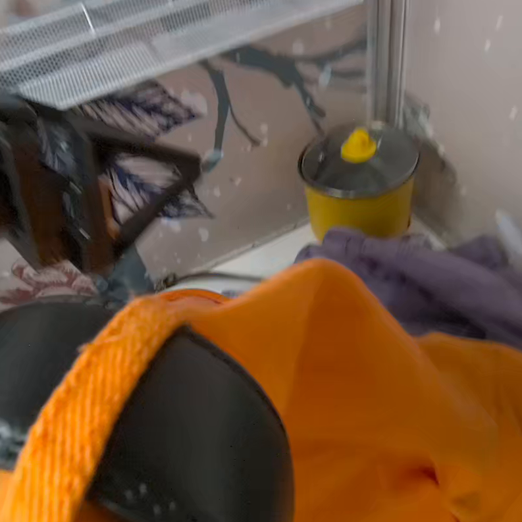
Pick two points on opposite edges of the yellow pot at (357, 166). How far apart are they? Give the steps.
Physical size ≈ 14.9 cm
Opposite edges: (304, 180), (413, 179)
Size in pixels = √((413 - 304)² + (180 - 179)²) = 109 px
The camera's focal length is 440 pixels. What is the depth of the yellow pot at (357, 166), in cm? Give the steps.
Depth = focal length × physical size / size in pixels = 440 × 14.9 / 109 = 60.1 cm
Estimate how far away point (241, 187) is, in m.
0.739
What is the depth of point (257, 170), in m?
0.731
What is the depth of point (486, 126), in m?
0.580
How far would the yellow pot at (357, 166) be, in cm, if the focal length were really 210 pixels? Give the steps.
Depth = focal length × physical size / size in pixels = 210 × 14.9 / 109 = 28.7 cm
